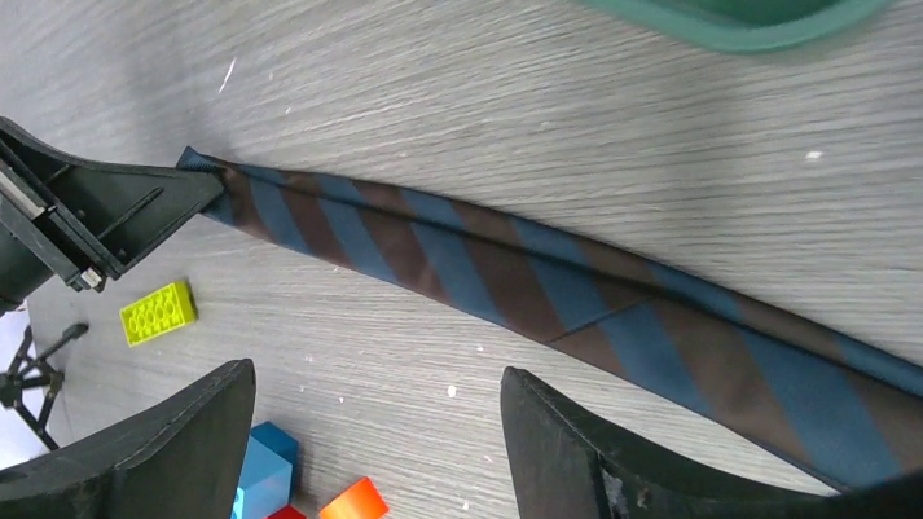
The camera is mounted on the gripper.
Q1. In standard image coordinates, is the x value of the fabric at [822, 397] greater than half the image width? Format: JSON
A1. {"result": "yes"}

Q2. Suppose a toy car drives from the yellow brick at [162, 311] straight to the photo's left side. Does it have to cross the middle of the photo? Format: JSON
A2. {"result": "no"}

Q3. Suppose the image is cut down the middle and the two halves trade places. Would the part of the fabric at [822, 397] then sit in the left-hand half? Format: JSON
A3. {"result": "yes"}

